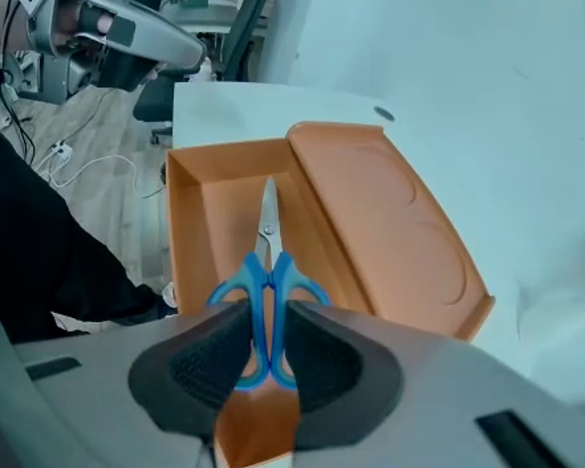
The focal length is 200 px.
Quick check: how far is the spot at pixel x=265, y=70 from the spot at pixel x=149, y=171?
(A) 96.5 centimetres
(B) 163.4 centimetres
(A)

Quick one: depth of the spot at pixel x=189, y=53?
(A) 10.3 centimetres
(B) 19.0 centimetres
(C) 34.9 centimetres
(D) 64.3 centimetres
(A)

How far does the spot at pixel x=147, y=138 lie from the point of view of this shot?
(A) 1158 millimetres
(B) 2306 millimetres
(A)

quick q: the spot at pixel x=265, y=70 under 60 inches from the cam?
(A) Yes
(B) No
(A)

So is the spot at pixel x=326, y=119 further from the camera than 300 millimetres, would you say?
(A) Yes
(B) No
(A)

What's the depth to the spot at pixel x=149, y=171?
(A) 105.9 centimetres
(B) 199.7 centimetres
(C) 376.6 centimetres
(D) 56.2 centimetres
(A)

